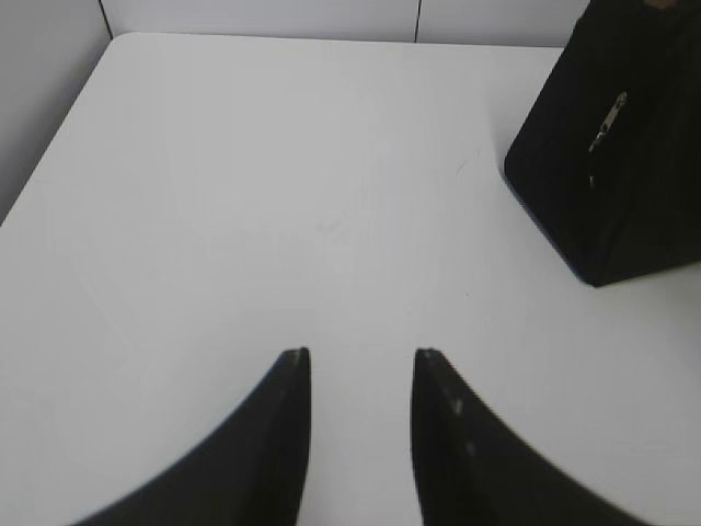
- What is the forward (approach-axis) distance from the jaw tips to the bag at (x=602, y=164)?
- 29.3 centimetres
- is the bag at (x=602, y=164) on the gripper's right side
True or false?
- true
